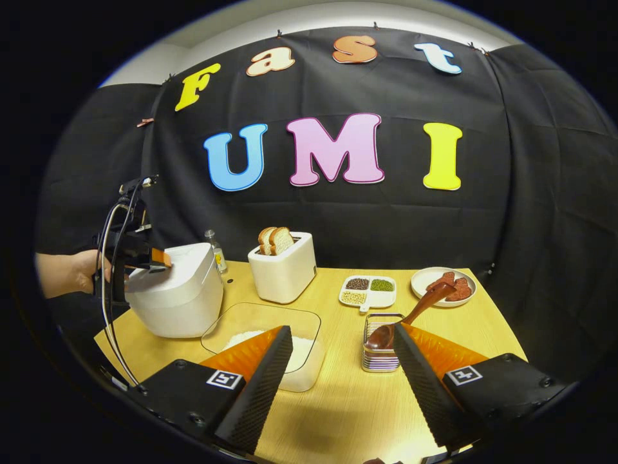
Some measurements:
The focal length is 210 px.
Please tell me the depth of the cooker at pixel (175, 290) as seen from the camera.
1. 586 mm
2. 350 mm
2

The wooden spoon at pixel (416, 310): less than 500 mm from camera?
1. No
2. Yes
2

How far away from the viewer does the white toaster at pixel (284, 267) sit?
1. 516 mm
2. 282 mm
1

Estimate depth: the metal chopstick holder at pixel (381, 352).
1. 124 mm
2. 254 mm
2

